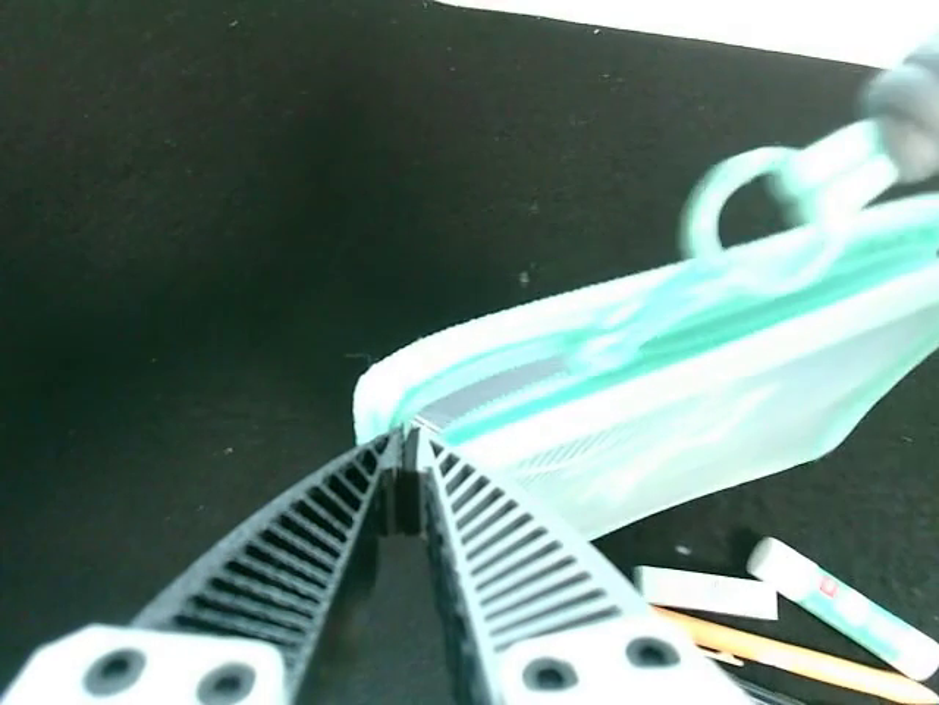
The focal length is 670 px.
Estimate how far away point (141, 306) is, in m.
0.264
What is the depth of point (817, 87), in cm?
28.4
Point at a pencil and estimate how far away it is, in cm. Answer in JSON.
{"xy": [803, 661], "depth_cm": 25.7}
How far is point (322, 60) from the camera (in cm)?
27.4
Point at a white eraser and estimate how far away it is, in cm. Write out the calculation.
Position in the image: (663, 586)
Edge pixels: (703, 610), (708, 575)
Span in pixels = sqrt((708 - 703)^2 + (610 - 575)^2) = 35 px
Actual span ≈ 1.3 cm
Distance = focal length * actual span / span in pixels = 670 * 1.3 / 35 = 24.9 cm
